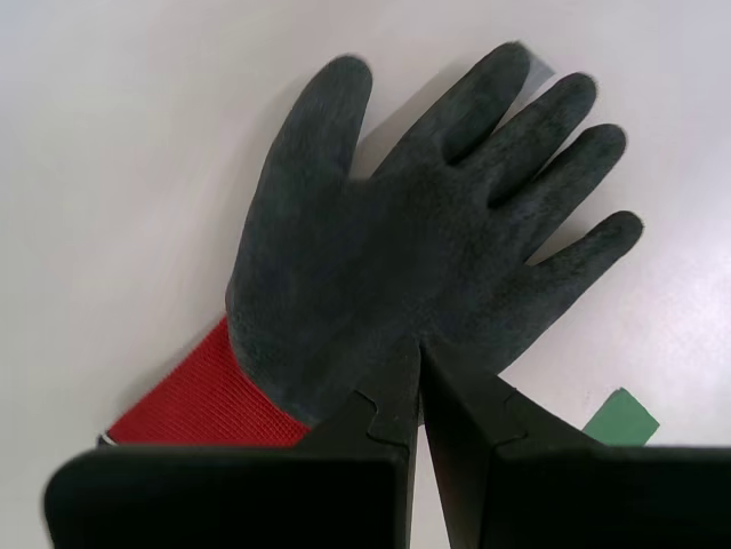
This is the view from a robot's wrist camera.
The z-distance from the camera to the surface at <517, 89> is 193 millimetres.
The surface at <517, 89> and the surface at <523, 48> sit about 17 millimetres from each other.
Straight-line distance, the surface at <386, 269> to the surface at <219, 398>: 93 millimetres.
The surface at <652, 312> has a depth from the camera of 204 millimetres.
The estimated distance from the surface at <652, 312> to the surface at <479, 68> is 136 millimetres.
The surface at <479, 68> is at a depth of 188 millimetres.
